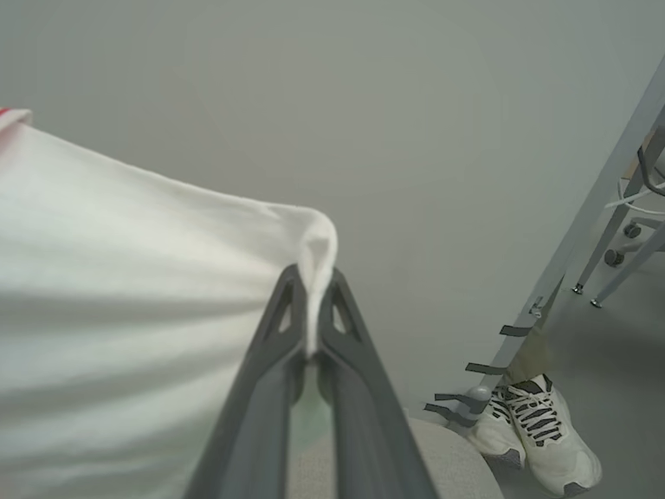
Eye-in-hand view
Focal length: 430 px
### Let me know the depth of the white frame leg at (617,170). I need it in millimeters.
515 millimeters

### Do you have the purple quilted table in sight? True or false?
false

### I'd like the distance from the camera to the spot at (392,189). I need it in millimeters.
536 millimeters

